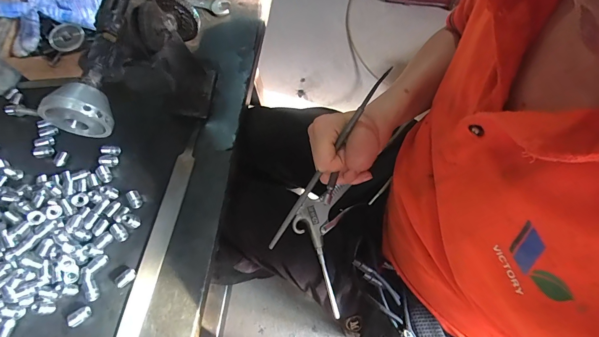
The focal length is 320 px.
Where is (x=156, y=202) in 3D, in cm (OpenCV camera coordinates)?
(-18.6, 4.4, 42.3)

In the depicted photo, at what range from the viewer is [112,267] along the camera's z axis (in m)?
0.388

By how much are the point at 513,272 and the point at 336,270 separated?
0.267 meters

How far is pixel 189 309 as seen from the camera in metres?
0.369

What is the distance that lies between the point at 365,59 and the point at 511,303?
1.166 m

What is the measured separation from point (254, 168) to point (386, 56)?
37.03 inches

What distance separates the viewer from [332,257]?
1.516ft

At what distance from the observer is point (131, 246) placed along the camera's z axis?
1.306 ft

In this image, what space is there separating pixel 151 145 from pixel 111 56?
162 mm

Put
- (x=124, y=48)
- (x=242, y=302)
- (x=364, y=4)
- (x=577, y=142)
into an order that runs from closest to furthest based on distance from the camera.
(x=577, y=142) → (x=124, y=48) → (x=242, y=302) → (x=364, y=4)

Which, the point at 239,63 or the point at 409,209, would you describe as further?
the point at 239,63

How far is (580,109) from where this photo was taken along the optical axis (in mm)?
164

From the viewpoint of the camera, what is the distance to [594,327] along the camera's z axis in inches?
6.48

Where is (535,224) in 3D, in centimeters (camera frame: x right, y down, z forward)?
(14.0, 3.3, 19.3)

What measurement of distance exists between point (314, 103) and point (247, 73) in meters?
0.682

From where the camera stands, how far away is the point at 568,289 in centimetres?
18.1

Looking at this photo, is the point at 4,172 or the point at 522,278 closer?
the point at 522,278

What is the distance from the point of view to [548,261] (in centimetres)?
18.9

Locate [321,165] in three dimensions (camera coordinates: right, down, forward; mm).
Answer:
(21, -3, 310)

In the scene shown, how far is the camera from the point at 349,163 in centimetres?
30.1

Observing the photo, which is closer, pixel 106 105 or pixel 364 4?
pixel 106 105

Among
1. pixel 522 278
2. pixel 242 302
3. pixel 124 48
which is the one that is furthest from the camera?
pixel 242 302

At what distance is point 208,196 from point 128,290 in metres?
0.139
